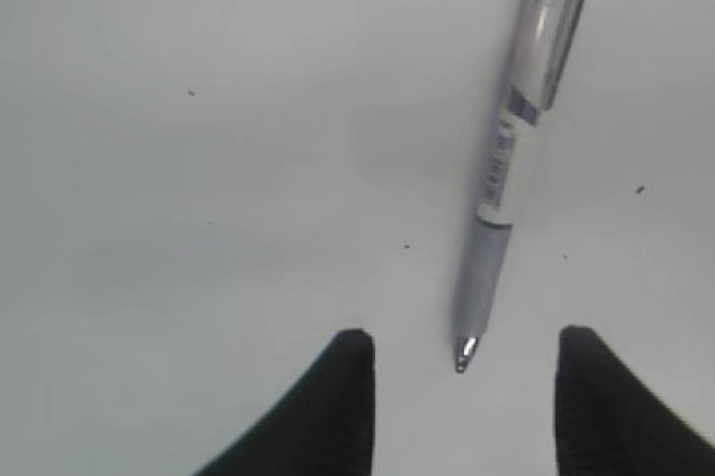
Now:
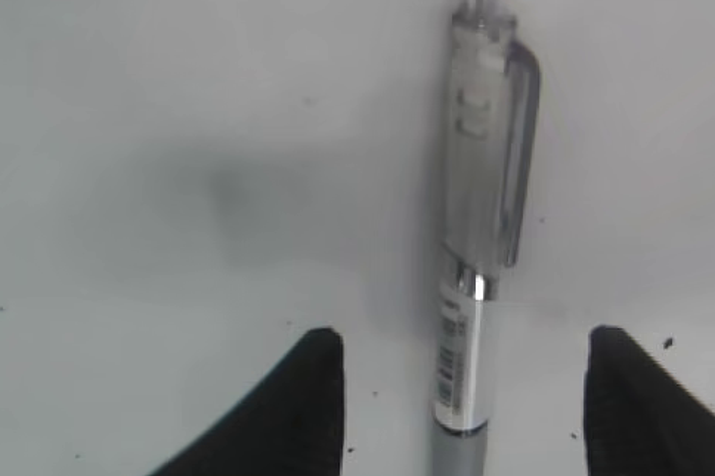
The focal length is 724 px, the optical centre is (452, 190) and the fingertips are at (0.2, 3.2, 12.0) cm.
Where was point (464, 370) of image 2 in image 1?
[507, 175]
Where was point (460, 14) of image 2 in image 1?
out of view
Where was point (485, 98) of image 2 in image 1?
out of view
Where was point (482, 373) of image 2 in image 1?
[519, 181]
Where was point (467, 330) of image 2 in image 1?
[515, 144]
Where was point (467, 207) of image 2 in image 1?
[529, 57]
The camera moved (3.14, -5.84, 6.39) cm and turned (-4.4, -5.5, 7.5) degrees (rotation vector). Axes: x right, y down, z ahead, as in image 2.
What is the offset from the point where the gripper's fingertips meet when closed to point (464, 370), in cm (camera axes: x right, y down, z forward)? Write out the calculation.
Match in image 1: (507, 175)
Lens distortion: small
Without the rotation = (507, 175) rotated by (4.4, 5.5, -7.5) degrees = (572, 107)
Shift in y = 107 − 370 = -263 px
Pixels from centre = 107 − 190 = -83 px
Depth = (focal length × move down − pixels from centre × move ahead) / shift = (724 × (-5.84) − (-83) × 6.39) / (-263) = (-4228.16 − (-530.37)) / (-263) = -3697.79 / (-263) = 14.1 cm
Right of the camera = (x − centre x) × depth / focal length = (464 − 452) × 14.1 / 724 = 0.2 cm
Down from the camera = (y − centre y) × depth / focal length = (370 − 190) × 14.1 / 724 = 3.5 cm
From the fingertips = (right, down, depth) − fingertips = (0.2, 3.5, 14.1) − (0.2, 3.2, 12.0) = (0.0, 0.3, 2.1) cm
If I closed now, would that point be between the fingertips? no
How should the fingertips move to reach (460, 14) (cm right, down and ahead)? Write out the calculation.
Match in image 1: out of view, so can't triangulate
Estimated depth ≈ 11.9 cm
Right of the camera = (x − centre x) × depth / focal length = (460 − 452) × 11.9 / 724 = 0.1 cm
Down from the camera = (y − centre y) × depth / focal length = (14 − 190) × 11.9 / 724 = -2.9 cm
From the fingertips = (right, down, depth) − fingertips = (0.1, -2.9, 11.9) − (0.2, 3.2, 12.0) = (-0.1, -6.1, -0.1) cm
If I closed now, would that point be between the fingertips? no
